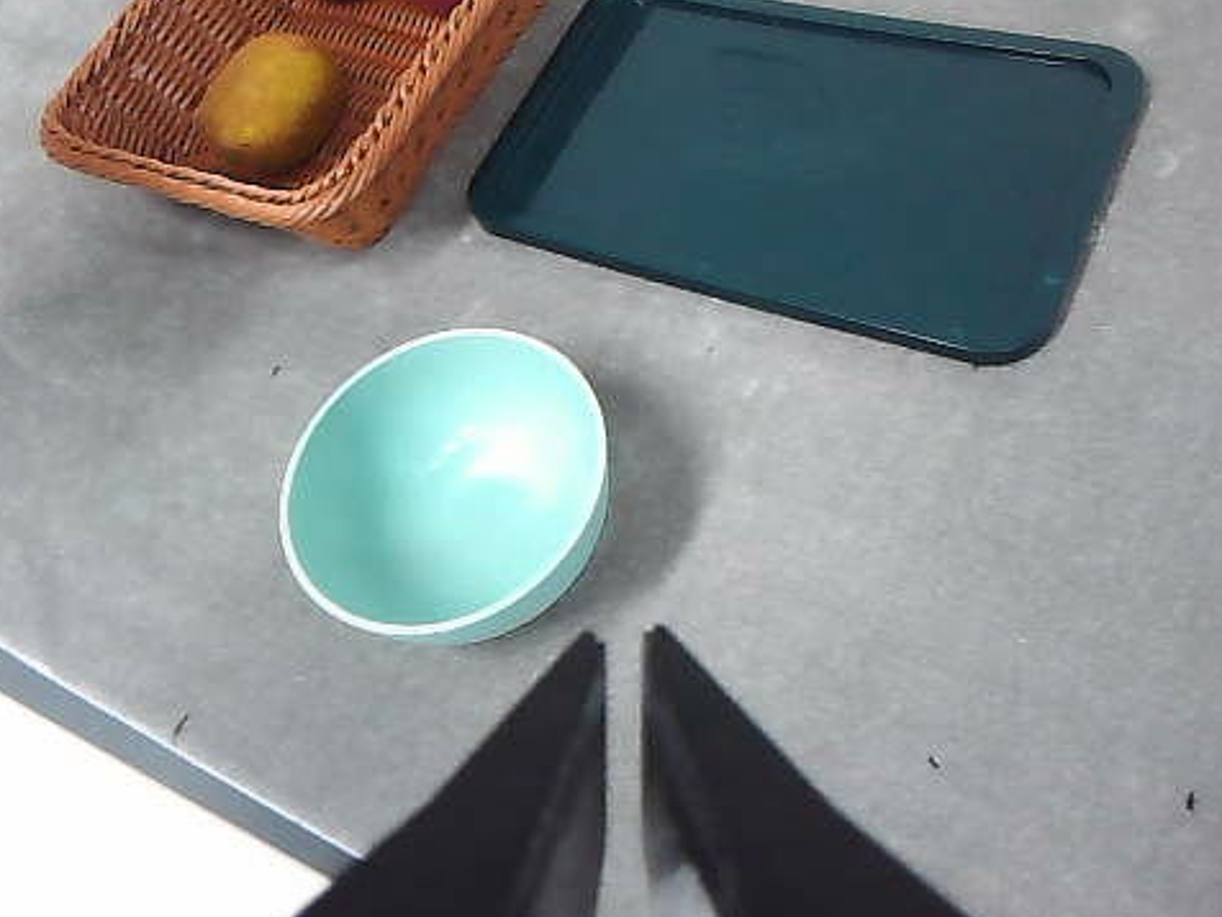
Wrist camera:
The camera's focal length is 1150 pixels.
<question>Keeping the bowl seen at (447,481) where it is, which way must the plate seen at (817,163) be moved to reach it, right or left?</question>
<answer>left</answer>
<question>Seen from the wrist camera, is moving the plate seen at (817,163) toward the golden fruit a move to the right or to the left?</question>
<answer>left</answer>
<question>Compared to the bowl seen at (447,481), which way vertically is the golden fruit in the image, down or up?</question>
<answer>up</answer>
